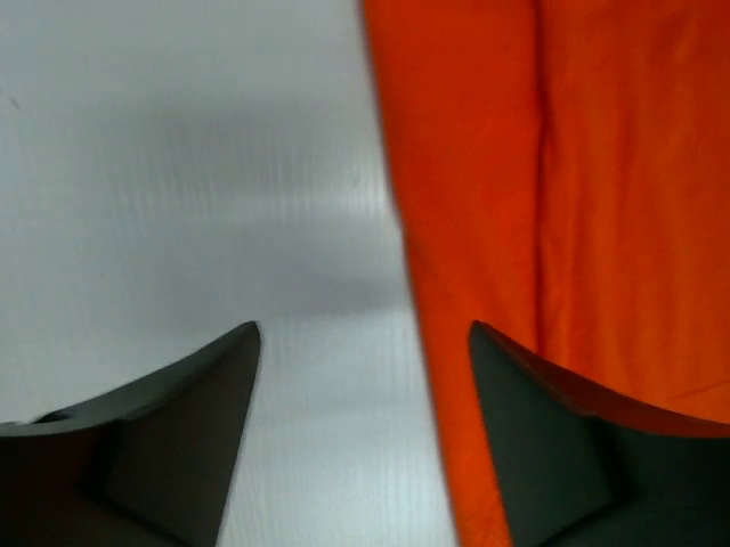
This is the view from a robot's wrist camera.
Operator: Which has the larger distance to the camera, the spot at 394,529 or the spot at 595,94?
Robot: The spot at 394,529.
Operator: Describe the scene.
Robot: A bright orange-red cloth with a fold running along it covers the right side of a pale grey surface. Two dark gripper fingers reach in from the bottom corners. The left part of the surface is mostly bare, with soft shadows and reflections.
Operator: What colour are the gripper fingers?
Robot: Dark grey to black.
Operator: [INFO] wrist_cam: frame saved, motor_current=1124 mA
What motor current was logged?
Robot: The logged motor current was 1124 mA.
